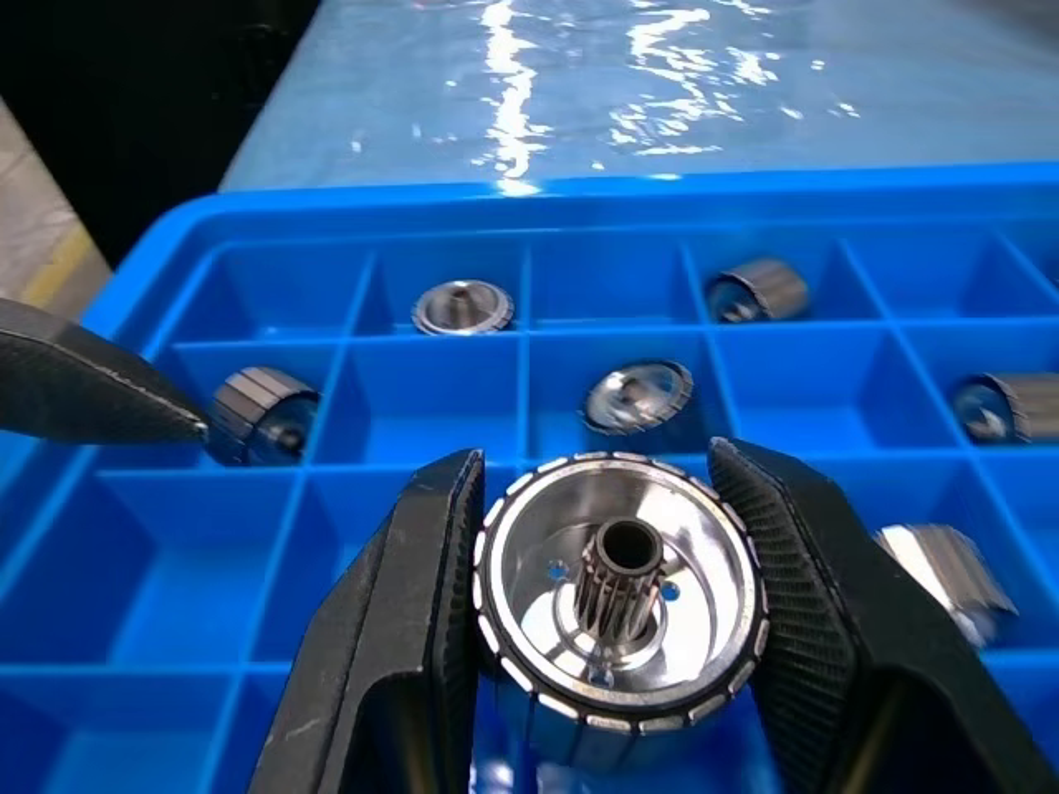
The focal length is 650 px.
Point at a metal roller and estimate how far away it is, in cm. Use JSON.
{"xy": [619, 594], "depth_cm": 7.5}
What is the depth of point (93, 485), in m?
0.154
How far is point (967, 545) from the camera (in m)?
0.142
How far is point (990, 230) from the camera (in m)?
0.211
